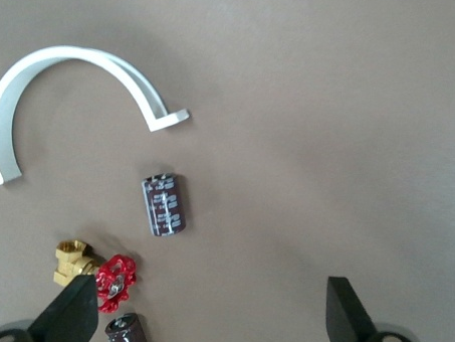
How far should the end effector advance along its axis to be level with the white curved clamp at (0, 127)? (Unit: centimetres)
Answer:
18.2 cm.
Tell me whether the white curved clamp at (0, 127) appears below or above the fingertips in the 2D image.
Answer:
Above.
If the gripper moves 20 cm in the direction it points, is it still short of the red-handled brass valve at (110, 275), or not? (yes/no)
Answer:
No.
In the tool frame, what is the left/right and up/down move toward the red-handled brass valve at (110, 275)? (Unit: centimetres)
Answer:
Left: 9.4 cm; down: 5.5 cm.
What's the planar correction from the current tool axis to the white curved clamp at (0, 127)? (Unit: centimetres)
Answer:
Left: 19.7 cm; up: 6.7 cm.
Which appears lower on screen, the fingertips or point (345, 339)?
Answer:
Point (345, 339).
